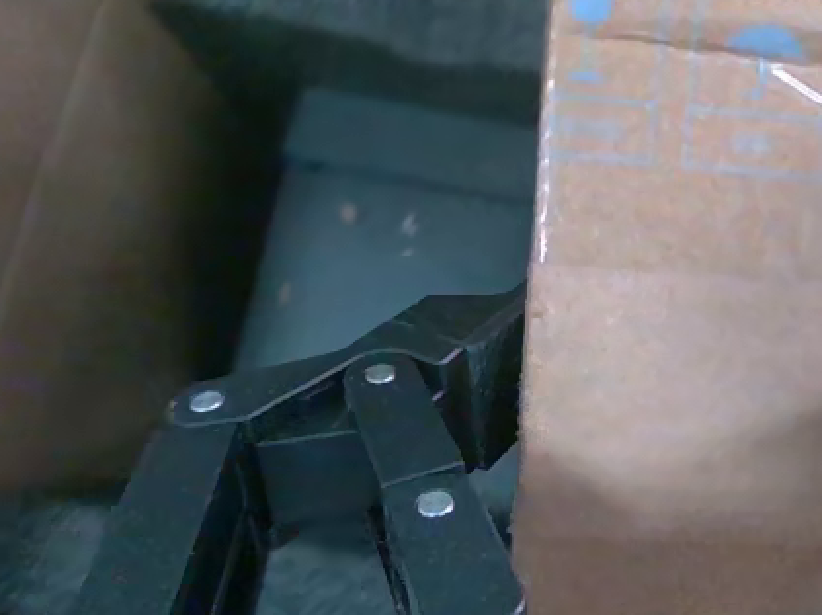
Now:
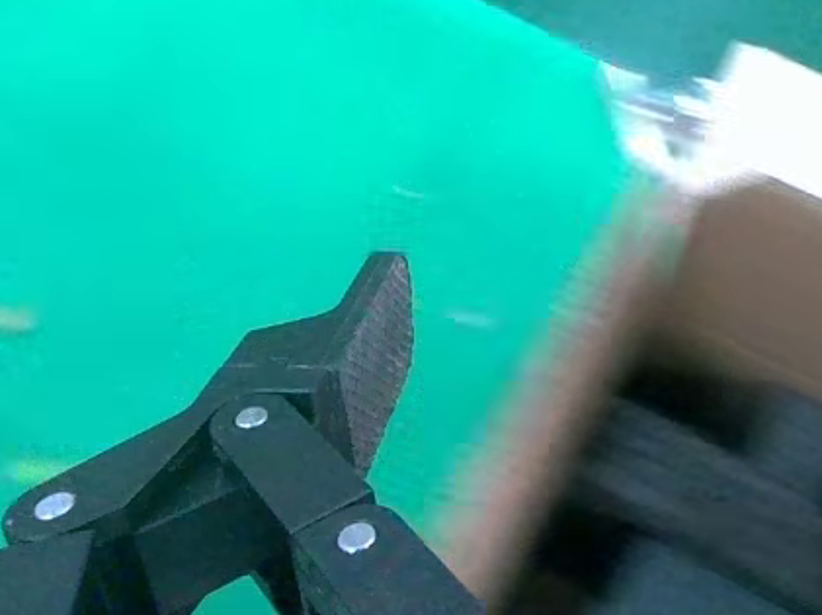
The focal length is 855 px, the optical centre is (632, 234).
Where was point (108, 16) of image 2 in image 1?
out of view
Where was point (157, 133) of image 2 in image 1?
out of view
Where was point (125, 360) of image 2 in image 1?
out of view
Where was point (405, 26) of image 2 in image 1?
out of view
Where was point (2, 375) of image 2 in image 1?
out of view
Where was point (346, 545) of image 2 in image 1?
on the gripper
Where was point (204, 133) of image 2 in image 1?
out of view
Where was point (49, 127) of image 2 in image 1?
out of view
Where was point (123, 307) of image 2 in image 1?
out of view
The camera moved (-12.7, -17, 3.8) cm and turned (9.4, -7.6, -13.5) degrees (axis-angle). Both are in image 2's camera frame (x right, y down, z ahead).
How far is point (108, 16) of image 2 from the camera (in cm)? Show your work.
Match in image 1: out of view, so can't triangulate
Depth by eye: about 50.7 cm
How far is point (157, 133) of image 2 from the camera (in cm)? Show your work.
Match in image 1: out of view, so can't triangulate
Depth by eye: about 48.5 cm
